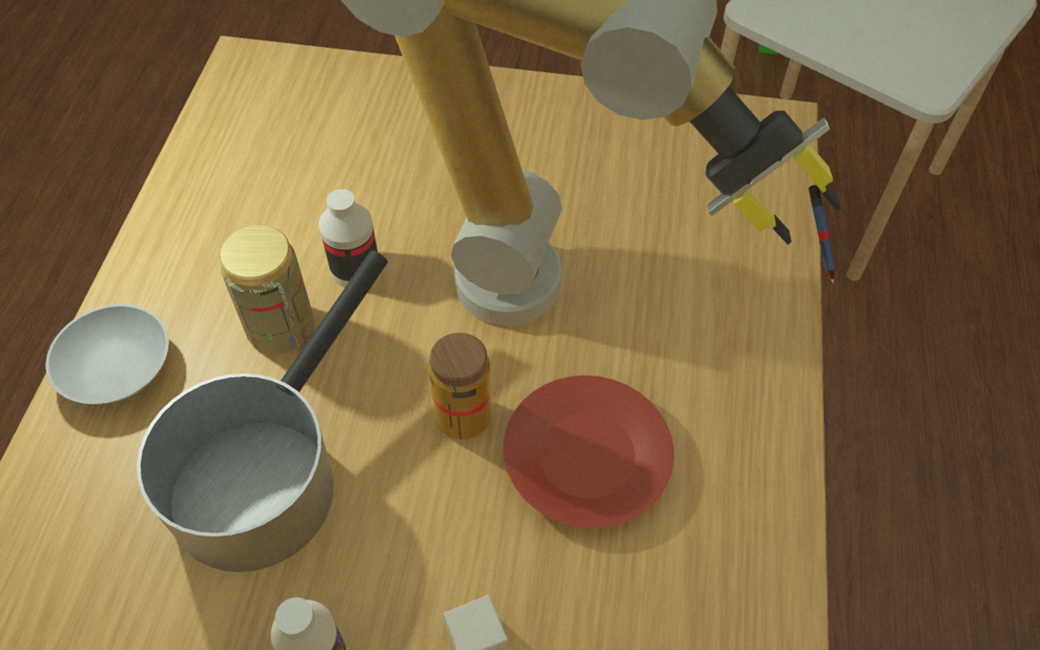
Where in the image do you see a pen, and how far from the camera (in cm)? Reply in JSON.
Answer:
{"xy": [822, 230], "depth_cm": 90.2}

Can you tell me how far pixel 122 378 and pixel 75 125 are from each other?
1.391 m

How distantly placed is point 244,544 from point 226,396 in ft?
0.541

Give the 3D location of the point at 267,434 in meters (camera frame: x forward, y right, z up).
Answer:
(1.022, -0.266, -0.115)

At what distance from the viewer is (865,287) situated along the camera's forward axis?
6.443ft

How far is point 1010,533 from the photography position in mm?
1664

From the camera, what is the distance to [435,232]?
118.6cm

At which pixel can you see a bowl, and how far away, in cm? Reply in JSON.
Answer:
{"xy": [107, 354], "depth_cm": 107.7}

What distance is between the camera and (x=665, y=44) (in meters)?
0.767

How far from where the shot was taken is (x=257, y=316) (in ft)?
3.344

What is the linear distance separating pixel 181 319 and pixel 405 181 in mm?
324

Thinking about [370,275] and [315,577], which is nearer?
[315,577]

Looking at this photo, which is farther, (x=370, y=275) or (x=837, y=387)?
(x=837, y=387)

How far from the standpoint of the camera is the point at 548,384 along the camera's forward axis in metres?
1.040

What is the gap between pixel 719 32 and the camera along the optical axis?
2.415 meters

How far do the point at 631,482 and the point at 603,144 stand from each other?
1.604 ft

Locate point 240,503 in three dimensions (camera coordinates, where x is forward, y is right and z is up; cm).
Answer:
(97.7, -28.1, -18.0)

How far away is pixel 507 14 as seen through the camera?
795 mm

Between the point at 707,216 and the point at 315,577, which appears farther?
the point at 707,216
